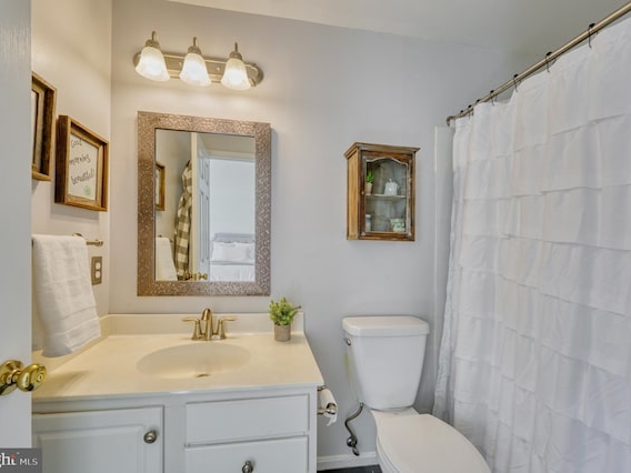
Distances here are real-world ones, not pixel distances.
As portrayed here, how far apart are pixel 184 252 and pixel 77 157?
574 mm

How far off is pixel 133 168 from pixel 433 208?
1.59 metres

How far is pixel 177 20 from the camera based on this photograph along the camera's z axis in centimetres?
145

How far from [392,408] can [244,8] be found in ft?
6.95

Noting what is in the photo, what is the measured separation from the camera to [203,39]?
147cm

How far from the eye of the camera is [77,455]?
0.92 metres

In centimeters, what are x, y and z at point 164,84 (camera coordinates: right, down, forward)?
(-74, -75, 145)

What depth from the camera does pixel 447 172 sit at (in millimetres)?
1648

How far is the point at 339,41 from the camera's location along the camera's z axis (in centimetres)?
157

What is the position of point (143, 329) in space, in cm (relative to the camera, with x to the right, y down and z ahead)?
(-83, 45, 143)

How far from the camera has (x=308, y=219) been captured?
1559 millimetres

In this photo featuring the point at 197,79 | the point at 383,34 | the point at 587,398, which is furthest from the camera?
the point at 383,34

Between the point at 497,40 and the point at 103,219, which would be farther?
the point at 497,40

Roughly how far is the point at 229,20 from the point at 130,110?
0.67m

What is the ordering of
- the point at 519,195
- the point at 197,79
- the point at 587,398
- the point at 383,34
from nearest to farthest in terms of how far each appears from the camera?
the point at 587,398, the point at 519,195, the point at 197,79, the point at 383,34

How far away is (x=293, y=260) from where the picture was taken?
155 centimetres

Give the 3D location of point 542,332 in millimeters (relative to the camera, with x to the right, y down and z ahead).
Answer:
(804, 340, 1018)

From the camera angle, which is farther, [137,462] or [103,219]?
[103,219]

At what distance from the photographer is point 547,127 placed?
1.04 metres

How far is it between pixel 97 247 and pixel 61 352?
1.78 feet

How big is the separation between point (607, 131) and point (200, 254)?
5.30 feet

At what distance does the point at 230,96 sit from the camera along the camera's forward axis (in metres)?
1.49
